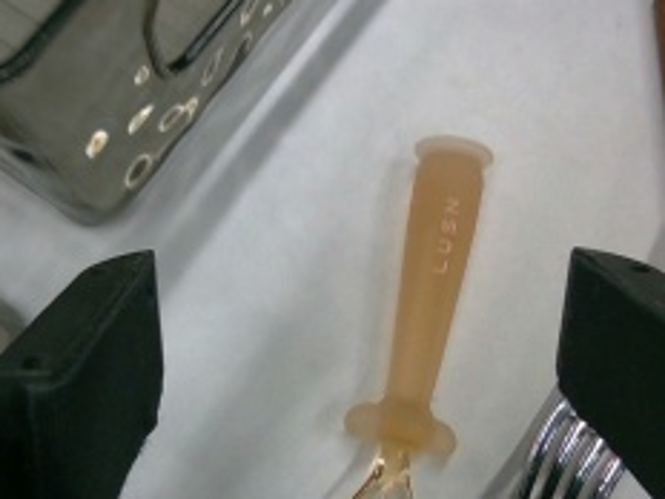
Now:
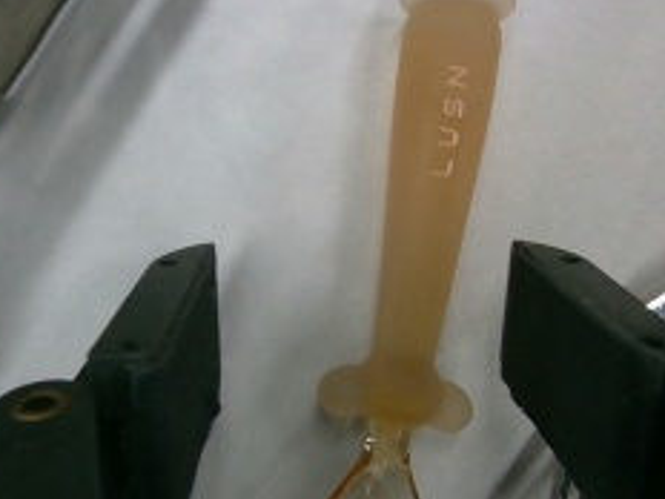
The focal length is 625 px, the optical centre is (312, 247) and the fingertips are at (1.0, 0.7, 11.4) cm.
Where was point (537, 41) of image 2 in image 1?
[509, 183]
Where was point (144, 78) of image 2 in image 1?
[232, 191]
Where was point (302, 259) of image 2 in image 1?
[337, 327]
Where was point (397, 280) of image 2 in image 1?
[404, 345]
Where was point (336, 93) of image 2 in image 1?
[367, 210]
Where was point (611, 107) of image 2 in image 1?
[562, 233]
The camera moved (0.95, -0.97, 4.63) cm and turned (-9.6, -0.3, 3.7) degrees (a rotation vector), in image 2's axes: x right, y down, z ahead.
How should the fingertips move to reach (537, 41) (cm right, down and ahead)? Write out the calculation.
In image 1: (509, 183)
Lens distortion: small
With the camera's turn undone = (509, 183) rotated by (9.6, 0.3, -3.7) degrees = (511, 61)
Shift in x = 511 - 537 = -26 px
Pixels from centre = 511 - 312 = 199 px
Depth = (focal length * move right - pixels from centre * move ahead) / shift = (625 * 0.95 - 199 * 4.63) / (-26) = (593.75 - 921.37) / (-26) = -327.62 / (-26) = 12.6 cm
Right of the camera = (x - centre x) * depth / focal length = (537 - 312) * 12.6 / 625 = 4.5 cm
Down from the camera = (y - centre y) * depth / focal length = (41 - 247) * 12.6 / 625 = -4.2 cm
From the fingertips = (right, down, depth) - fingertips = (4.5, -4.2, 12.6) - (1.0, 0.7, 11.4) = (3.5, -4.9, 1.2) cm
Would the fingertips close on that exact spot? no
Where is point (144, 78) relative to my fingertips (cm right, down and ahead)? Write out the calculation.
In image 1: (232, 191)
Lens distortion: small
With the camera's turn undone = (232, 191) rotated by (9.6, 0.3, -3.7) degrees = (226, 88)
Shift in x = 226 - 144 = 82 px
Pixels from centre = 226 - 312 = -86 px
Depth = (focal length * move right - pixels from centre * move ahead) / shift = (625 * 0.95 - (-86) * 4.63) / 82 = (593.75 - (-398.18)) / 82 = 991.93 / 82 = 12.1 cm
Right of the camera = (x - centre x) * depth / focal length = (144 - 312) * 12.1 / 625 = -3.3 cm
Down from the camera = (y - centre y) * depth / focal length = (78 - 247) * 12.1 / 625 = -3.3 cm
From the fingertips = (right, down, depth) - fingertips = (-3.3, -3.3, 12.1) - (1.0, 0.7, 11.4) = (-4.3, -4.0, 0.7) cm
Would the fingertips close on that exact spot? no
